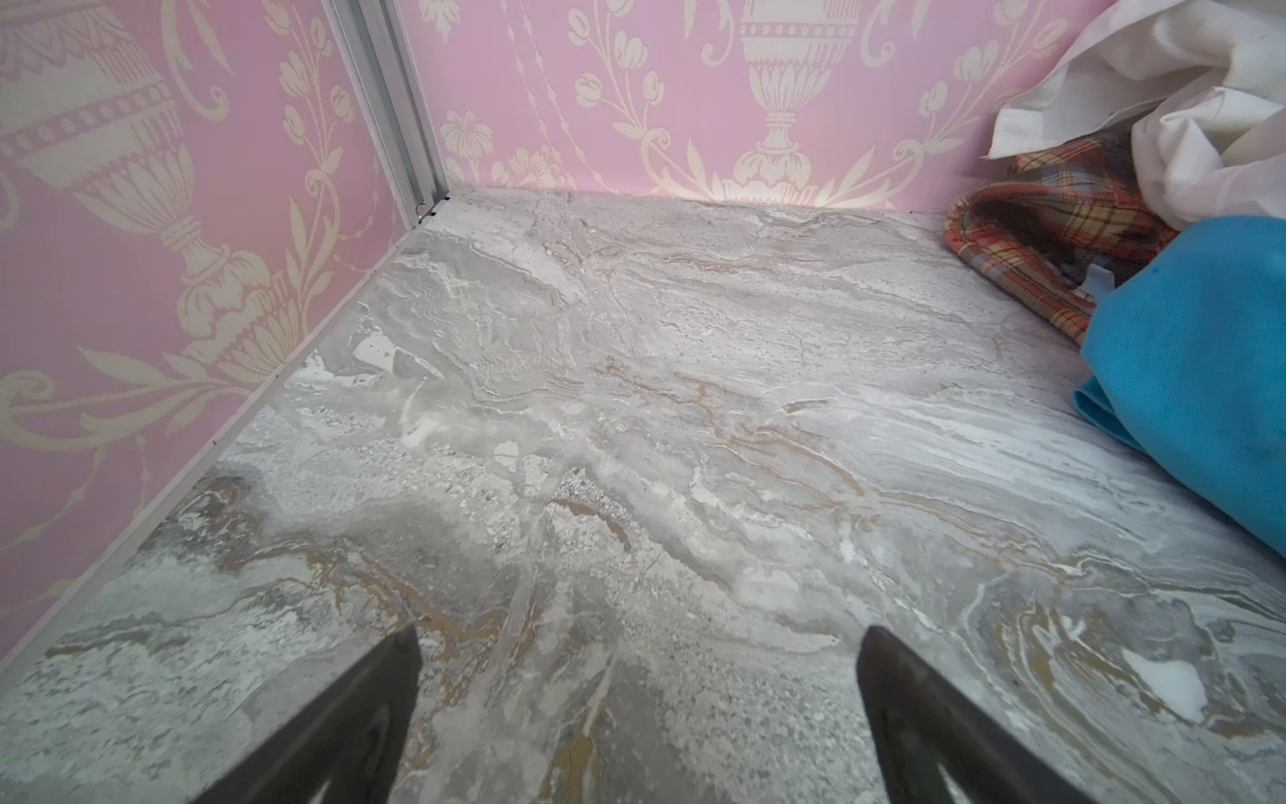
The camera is 6.6in above the tabletop.
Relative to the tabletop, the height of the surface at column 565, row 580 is 0.0in.
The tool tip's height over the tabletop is 2.6in.
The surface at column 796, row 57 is 3.4in above the tabletop.
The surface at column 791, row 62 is 3.3in above the tabletop.
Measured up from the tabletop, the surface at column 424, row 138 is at 0.9in.
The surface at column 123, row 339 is 0.9in above the tabletop.
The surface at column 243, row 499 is 0.0in above the tabletop.
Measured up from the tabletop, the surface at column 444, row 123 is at 1.3in.
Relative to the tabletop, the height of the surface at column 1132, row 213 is 1.9in.
